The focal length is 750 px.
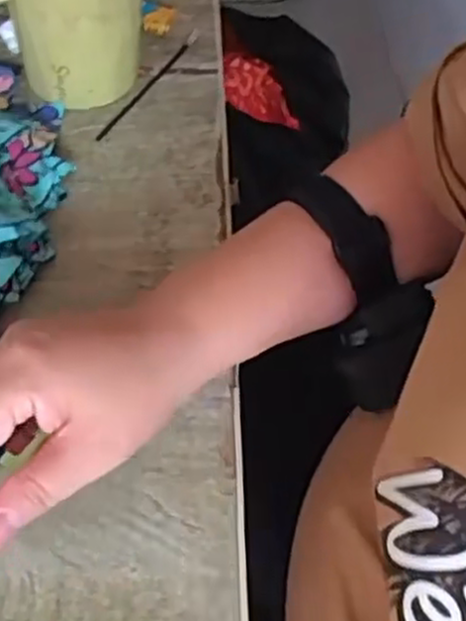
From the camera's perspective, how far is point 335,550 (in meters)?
0.336

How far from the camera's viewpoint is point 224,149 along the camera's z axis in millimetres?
443

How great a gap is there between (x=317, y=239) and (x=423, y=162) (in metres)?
0.057

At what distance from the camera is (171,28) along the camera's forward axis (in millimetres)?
485

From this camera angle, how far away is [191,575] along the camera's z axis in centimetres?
34.2

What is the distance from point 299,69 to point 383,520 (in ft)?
2.696

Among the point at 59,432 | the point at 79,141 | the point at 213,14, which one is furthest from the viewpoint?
the point at 213,14

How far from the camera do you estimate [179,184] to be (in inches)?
16.91

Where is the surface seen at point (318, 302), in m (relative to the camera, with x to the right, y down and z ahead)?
(0.038, -0.006, 0.356)

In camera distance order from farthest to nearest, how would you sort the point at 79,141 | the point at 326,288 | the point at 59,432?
the point at 79,141 → the point at 326,288 → the point at 59,432

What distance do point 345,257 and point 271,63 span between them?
2.298ft

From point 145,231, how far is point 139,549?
162 mm

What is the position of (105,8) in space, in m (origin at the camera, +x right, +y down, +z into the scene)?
(-0.068, -0.164, 0.383)

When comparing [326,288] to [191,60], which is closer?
[326,288]

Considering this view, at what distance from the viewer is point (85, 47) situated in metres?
0.405

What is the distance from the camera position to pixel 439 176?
33.2 cm

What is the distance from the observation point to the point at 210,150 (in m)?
0.444

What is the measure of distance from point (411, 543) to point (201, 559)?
0.116 meters

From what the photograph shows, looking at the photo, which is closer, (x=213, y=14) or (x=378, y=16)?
(x=213, y=14)

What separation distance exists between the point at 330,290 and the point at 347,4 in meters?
1.380

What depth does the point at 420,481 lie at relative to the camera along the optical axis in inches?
10.18

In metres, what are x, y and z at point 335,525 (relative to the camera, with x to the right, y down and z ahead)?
(0.040, 0.085, 0.340)
